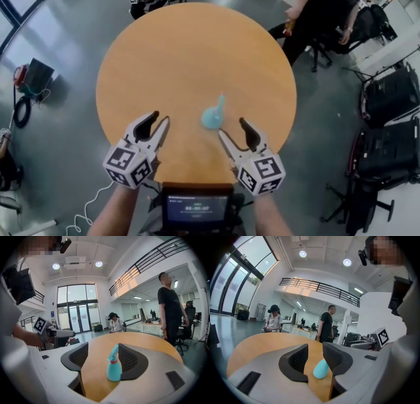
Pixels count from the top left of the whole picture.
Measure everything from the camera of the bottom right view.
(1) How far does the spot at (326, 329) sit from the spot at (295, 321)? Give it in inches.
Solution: About 268.9 inches apart.
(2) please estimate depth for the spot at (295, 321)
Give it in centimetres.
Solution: The spot at (295, 321) sits about 709.0 centimetres away.
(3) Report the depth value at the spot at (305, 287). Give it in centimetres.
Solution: Estimated at 287.9 centimetres.
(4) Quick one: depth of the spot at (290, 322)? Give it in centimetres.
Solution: Around 684.0 centimetres.
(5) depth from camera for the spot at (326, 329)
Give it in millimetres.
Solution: I'd estimate 1141 millimetres.
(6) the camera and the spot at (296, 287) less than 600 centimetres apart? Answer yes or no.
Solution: Yes
